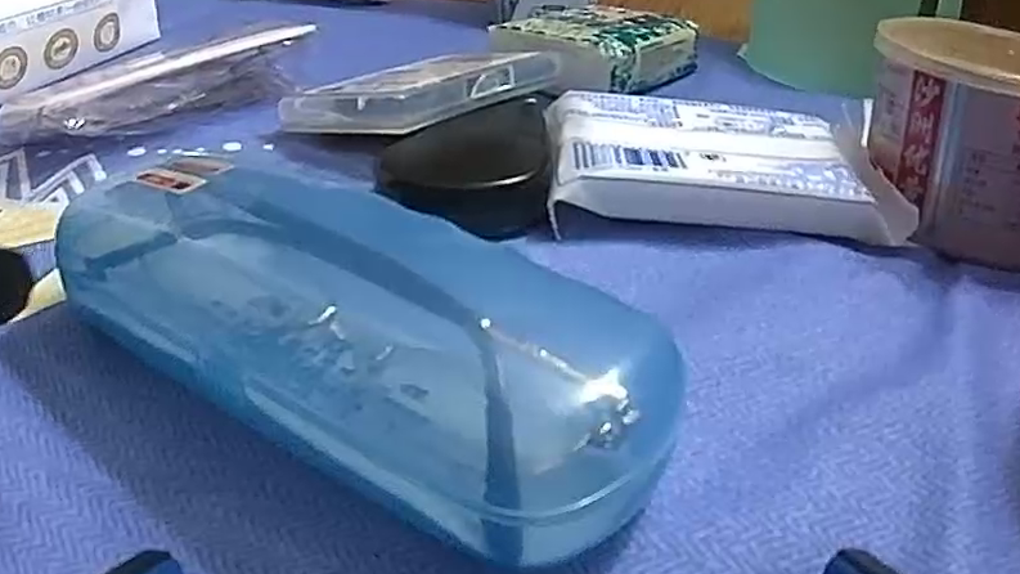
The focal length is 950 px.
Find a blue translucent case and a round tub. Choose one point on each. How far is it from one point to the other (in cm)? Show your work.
Blue translucent case: pixel (374, 335), depth ≈ 14.7 cm
Round tub: pixel (992, 129), depth ≈ 21.8 cm
Gap across the image ≈ 15.8 cm
Depth gap = 21.8 - 14.7 = 7.1 cm
Straight-line distance = √(gap across the image² + depth gap²) = √(15.8² + 7.1²) = 17.3 cm
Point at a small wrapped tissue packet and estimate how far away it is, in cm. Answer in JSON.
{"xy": [709, 161], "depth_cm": 24.8}
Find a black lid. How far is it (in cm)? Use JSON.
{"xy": [464, 161], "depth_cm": 24.9}
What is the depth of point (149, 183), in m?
0.189
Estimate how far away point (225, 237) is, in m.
0.170
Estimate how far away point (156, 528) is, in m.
0.153
